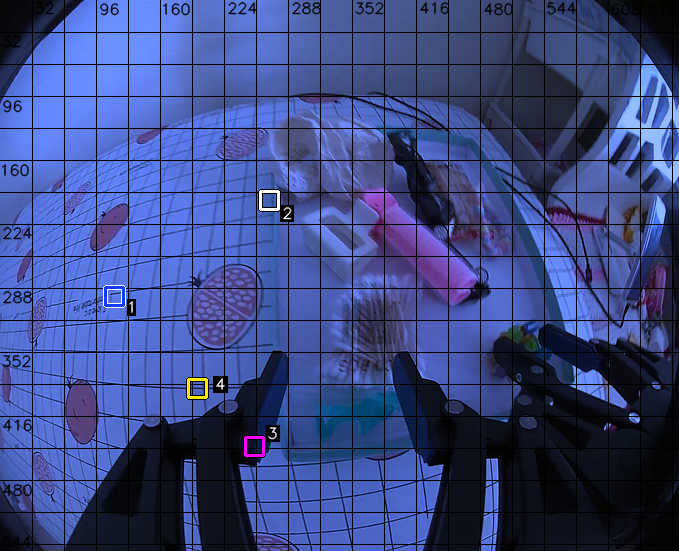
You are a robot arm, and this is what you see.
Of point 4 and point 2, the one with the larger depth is point 2.
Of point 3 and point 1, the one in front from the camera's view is point 3.
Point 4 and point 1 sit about 13.6 centimeters from each other.
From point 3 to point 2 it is 21.8 centimeters.
